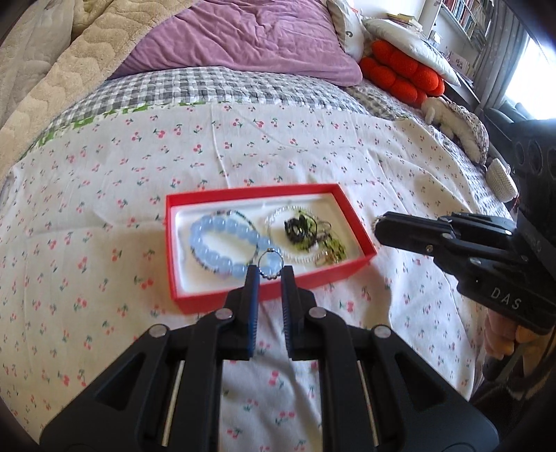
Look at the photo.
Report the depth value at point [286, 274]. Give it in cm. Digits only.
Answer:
11
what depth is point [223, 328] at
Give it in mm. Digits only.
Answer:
73
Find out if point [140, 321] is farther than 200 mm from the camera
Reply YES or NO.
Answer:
NO
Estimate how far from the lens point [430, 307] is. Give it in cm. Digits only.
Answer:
21
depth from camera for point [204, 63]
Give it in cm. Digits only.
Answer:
41
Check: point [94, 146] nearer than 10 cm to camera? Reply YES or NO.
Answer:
NO
